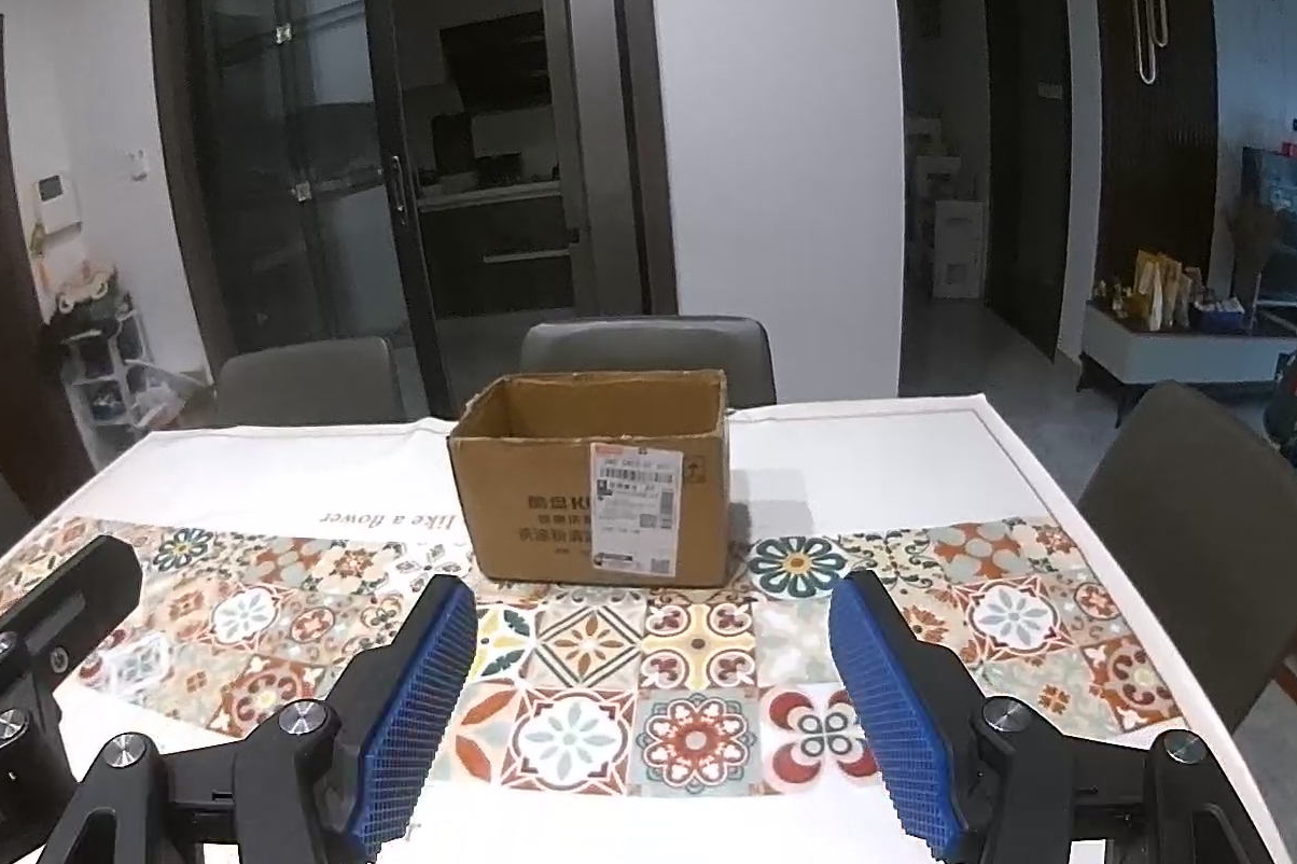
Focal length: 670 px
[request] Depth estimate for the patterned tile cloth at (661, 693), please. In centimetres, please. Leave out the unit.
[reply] 46.2
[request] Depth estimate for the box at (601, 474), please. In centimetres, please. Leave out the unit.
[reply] 52.5
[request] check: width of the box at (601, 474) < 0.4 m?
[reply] yes
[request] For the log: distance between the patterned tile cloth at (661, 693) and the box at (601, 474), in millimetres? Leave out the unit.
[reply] 177
